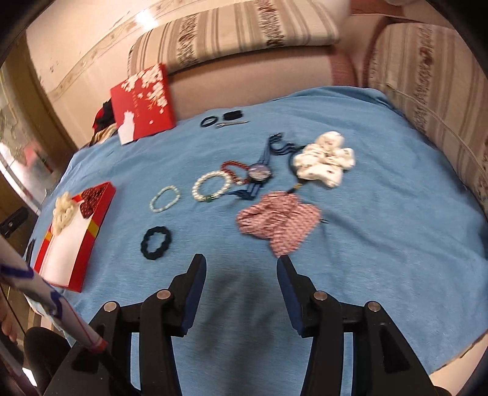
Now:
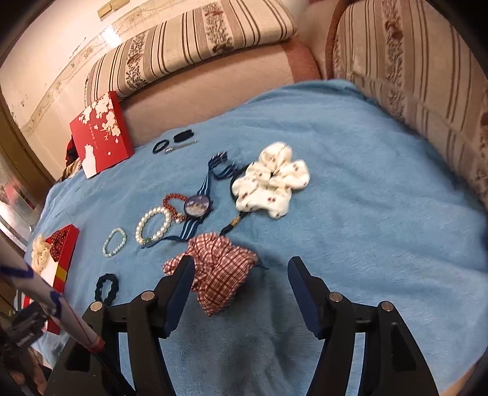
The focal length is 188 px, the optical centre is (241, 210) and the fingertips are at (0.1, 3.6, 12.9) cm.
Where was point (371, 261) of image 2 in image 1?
[400, 229]
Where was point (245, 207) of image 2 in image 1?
[309, 175]
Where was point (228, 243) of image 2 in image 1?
[297, 200]
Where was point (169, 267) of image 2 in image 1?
[246, 215]
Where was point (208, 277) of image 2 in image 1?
[284, 223]
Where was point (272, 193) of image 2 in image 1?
[330, 167]
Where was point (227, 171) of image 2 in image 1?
[286, 148]
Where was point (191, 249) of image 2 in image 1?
[267, 200]
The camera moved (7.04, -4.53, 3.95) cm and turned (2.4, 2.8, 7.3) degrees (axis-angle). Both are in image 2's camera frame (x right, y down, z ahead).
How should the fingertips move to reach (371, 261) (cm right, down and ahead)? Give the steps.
Same point in image 1: (400, 229)
Lens distortion: too large to triangulate
Estimated depth ≈ 14.5 cm
Right of the camera ≈ 12.6 cm
Down from the camera ≈ 4.9 cm
Offset = (right, down, depth) − fingertips = (12.6, 4.9, 14.5) − (0.1, 3.6, 12.9) = (12.5, 1.3, 1.6) cm
Would closing now pinch that exact spot? no
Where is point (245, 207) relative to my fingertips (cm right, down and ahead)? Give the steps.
Same point in image 1: (309, 175)
Lens distortion: too large to triangulate
Estimated depth ≈ 21.4 cm
Right of the camera = (x − centre x) × depth ÷ focal length = (245 − 241) × 21.4 ÷ 188 = 0.5 cm
Down from the camera = (y − centre y) × depth ÷ focal length = (207 − 210) × 21.4 ÷ 188 = -0.3 cm
Offset = (right, down, depth) − fingertips = (0.5, -0.3, 21.4) − (0.1, 3.6, 12.9) = (0.4, -3.9, 8.5) cm
Would closing now pinch that exact spot? no
